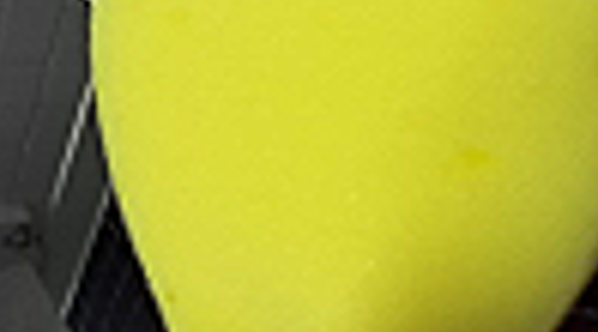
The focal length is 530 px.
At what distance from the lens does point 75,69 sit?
2.600 ft

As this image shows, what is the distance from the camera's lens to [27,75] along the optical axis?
2.433ft

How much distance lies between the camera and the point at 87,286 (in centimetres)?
108.6

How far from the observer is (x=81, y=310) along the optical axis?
1.11 metres

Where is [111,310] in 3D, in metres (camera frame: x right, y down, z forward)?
(-0.366, 0.283, 1.052)

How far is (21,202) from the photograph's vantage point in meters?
0.87

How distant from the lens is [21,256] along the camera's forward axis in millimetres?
897

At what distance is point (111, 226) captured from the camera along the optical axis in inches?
39.90

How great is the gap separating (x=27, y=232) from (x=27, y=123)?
0.20m

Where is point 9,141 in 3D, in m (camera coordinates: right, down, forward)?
(-0.431, -0.037, 0.787)

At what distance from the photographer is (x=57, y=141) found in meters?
0.85

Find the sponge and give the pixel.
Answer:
(389,123)

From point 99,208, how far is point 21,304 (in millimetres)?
223
